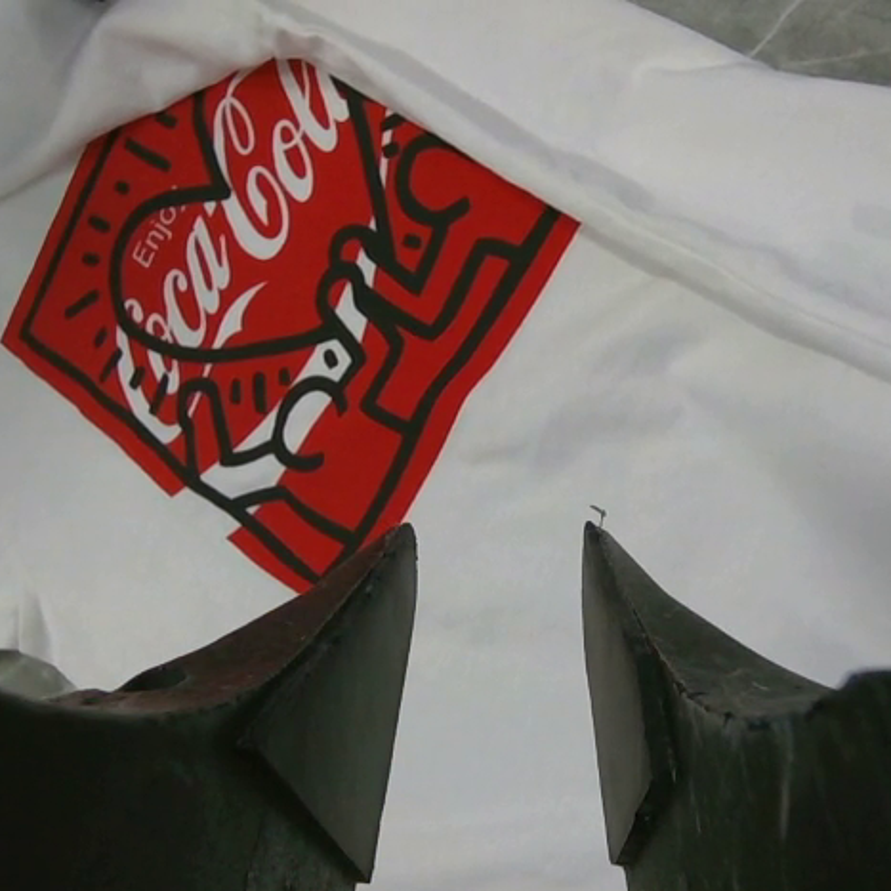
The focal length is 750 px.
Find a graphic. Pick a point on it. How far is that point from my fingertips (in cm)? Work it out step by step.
Where the fingertips would meet: pixel (495, 547), depth ≈ 14.9 cm
Graphic: pixel (281, 281), depth ≈ 33.9 cm
Ahead = object depth − fingertip depth = 33.9 − 14.9 = 19.0 cm
Right of the fingertips ≈ -10.4 cm
Down from the fingertips ≈ -9.7 cm
Distance = √(ahead² + right² + down²) = √(19.0² + (-10.4)² + (-9.7)²) = 23.7 cm
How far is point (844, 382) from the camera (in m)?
0.24
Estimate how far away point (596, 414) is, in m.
0.29
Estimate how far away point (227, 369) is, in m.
0.35
